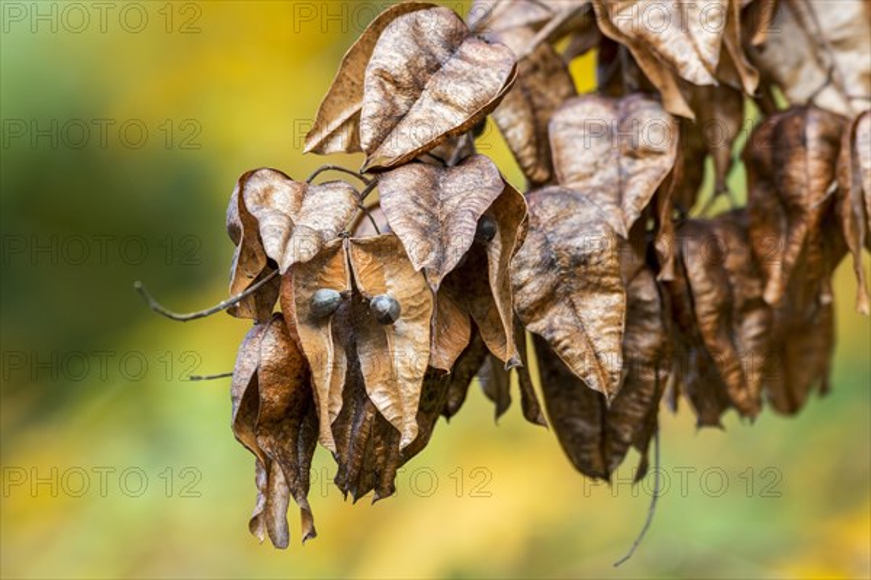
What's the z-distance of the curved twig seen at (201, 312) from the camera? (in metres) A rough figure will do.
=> Roughly 0.34 m.
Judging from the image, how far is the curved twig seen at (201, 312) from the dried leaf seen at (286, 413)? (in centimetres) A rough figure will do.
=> Roughly 3 cm.
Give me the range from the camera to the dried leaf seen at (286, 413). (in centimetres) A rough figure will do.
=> Roughly 35 cm.
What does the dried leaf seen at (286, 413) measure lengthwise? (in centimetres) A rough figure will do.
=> Roughly 5 cm.
